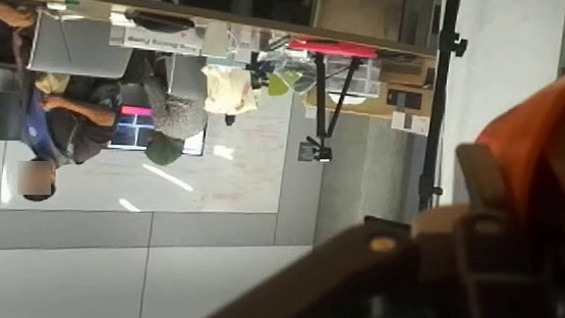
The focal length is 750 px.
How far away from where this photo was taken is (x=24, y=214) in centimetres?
506.5

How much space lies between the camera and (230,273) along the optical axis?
5.727 m

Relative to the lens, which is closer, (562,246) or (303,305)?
(303,305)

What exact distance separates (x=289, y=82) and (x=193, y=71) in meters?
0.668

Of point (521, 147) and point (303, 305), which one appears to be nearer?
point (303, 305)

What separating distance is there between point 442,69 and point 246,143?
163.79 inches

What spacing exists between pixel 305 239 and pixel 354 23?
3057 mm

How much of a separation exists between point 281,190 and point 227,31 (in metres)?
3.364

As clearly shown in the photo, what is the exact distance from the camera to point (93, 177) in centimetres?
519.4

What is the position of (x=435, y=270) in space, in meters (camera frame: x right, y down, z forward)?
(0.025, 0.018, 0.122)

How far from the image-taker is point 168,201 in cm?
543.3

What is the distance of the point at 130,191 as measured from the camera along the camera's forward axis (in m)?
5.314

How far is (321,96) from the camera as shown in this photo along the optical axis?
9.757ft

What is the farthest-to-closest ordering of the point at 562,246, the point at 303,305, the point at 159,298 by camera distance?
the point at 159,298 → the point at 562,246 → the point at 303,305

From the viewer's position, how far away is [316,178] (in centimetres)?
591.6

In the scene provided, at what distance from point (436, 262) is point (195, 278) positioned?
5597 mm

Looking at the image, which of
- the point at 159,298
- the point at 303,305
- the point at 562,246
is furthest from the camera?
the point at 159,298

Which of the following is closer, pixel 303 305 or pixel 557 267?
pixel 303 305

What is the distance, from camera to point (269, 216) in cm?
576.4

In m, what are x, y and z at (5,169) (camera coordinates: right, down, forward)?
(-1.742, 0.058, 4.975)

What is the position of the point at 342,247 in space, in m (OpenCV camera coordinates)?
(0.010, 0.014, 0.119)

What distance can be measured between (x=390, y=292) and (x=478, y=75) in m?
1.938

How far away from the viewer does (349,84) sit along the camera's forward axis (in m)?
2.956
